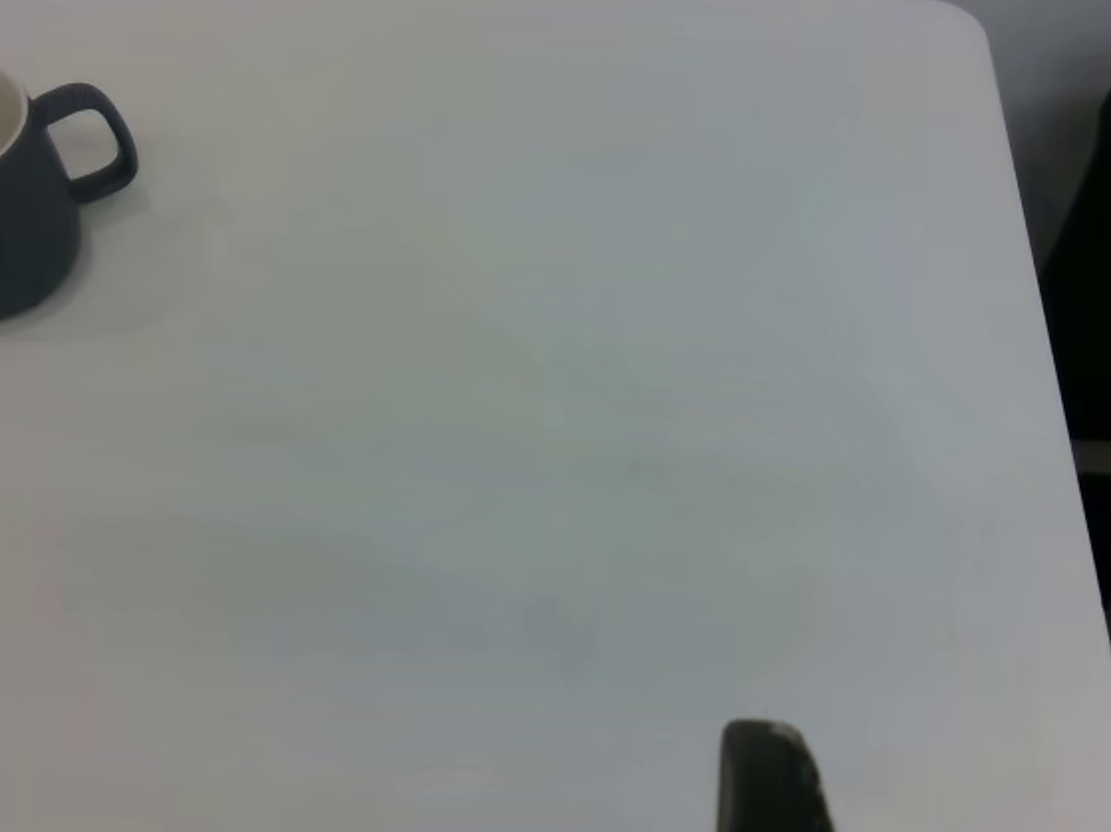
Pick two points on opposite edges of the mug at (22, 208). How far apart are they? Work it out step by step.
Real span ≈ 9.7 cm
Endpoints: (22, 88), (22, 310)
Span in pixels = 310 - 88 = 222 px
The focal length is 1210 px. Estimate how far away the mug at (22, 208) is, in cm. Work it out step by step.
Depth = focal length * real span / span in pixels = 1210 * 9.7 / 222 = 52.9 cm
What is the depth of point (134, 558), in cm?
49.1
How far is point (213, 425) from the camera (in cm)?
52.5
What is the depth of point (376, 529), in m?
0.508
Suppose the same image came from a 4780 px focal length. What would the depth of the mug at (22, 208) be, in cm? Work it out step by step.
Depth = focal length * real span / span in pixels = 4780 * 9.7 / 222 = 208.9 cm
